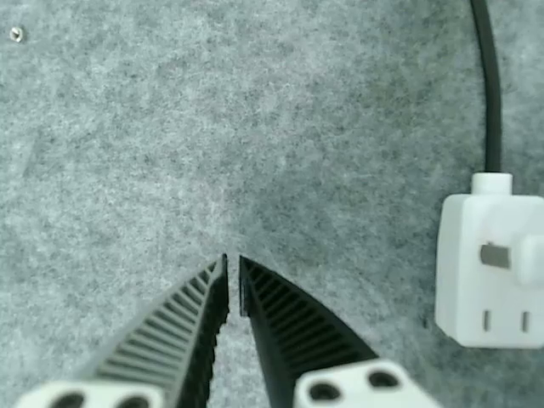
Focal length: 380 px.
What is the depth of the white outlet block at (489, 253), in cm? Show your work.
Physical size ≈ 5.5 cm
Edge pixels: (489, 173), (489, 347)
Size in pixels = 347 - 173 = 174 px
Distance = focal length · physical size / size in pixels = 380 · 5.5 / 174 = 12.0 cm
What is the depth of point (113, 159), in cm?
14.4
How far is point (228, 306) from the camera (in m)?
0.121
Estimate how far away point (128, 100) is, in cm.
14.3
